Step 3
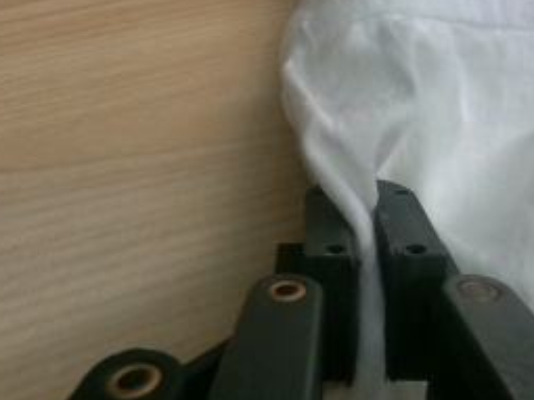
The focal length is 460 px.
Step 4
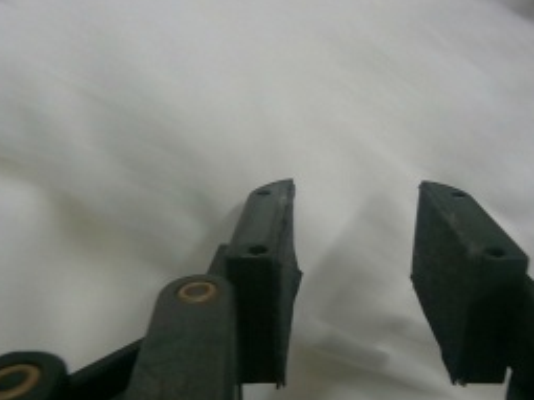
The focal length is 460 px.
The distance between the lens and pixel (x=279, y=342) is 8.4 cm.
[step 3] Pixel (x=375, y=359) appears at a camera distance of 8.0 cm.
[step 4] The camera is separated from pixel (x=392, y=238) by 16.8 cm.
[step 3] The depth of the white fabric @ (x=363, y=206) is 9.2 cm.
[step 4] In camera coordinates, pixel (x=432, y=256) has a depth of 9.4 cm.
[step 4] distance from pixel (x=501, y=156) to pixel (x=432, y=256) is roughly 12.5 cm
